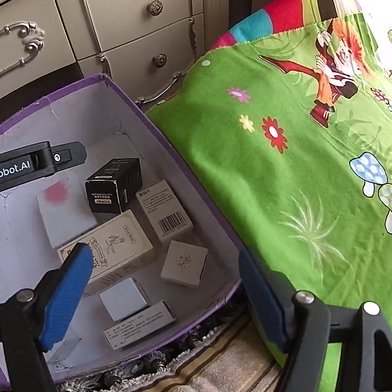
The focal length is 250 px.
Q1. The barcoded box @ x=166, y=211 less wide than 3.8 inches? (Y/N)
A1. Y.

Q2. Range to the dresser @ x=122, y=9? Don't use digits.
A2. Thirteen inches.

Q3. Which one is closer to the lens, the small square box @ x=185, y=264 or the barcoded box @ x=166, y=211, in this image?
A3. The small square box.

